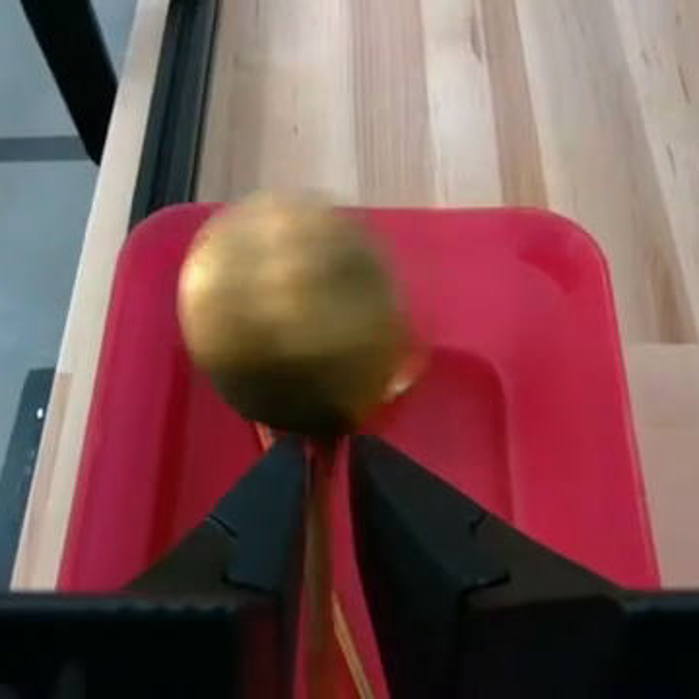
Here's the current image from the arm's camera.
**The gripper should point straight at the gold spoon at 292,309. How far must it move in each in-plane direction, in centimeters?**
Move 0.8 centimeters to the left and 2.9 centimeters up.

**Fingertips: closer than 4 centimeters to the pink bin at 534,389? (yes/no)**
no

**Checking: how far is the gold spoon at 292,309 from my camera right now, in centimeters?**
Its depth is about 9.7 centimeters.

